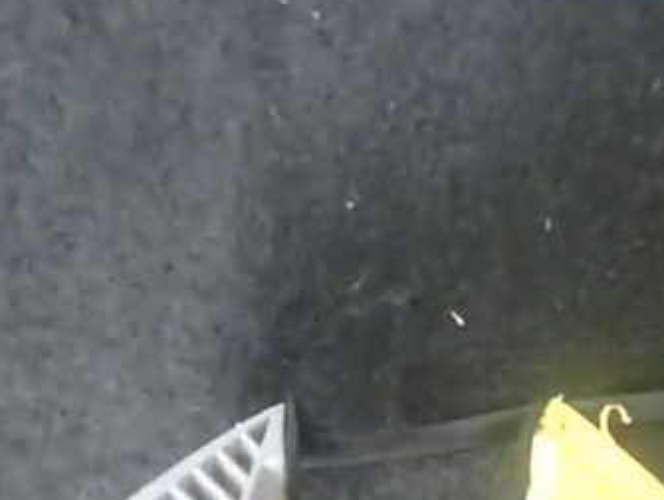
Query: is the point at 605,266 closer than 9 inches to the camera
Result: yes
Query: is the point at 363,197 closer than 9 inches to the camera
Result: yes
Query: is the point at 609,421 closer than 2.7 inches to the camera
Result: no
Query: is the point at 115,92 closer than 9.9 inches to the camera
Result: yes
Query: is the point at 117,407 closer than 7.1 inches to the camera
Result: yes
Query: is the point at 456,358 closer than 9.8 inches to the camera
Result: yes
